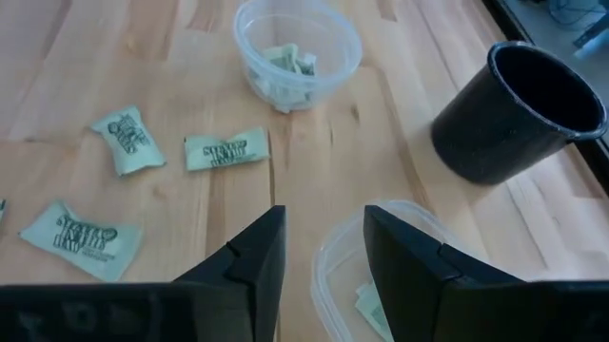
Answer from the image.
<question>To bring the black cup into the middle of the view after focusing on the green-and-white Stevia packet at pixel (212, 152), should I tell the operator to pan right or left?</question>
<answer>Right.</answer>
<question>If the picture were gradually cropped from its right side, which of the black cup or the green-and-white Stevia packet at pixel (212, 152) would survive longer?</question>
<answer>The green-and-white Stevia packet.</answer>
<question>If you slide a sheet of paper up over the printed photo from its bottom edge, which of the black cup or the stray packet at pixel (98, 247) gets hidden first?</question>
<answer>The stray packet.</answer>
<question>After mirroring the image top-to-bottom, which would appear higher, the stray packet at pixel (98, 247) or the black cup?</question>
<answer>The stray packet.</answer>
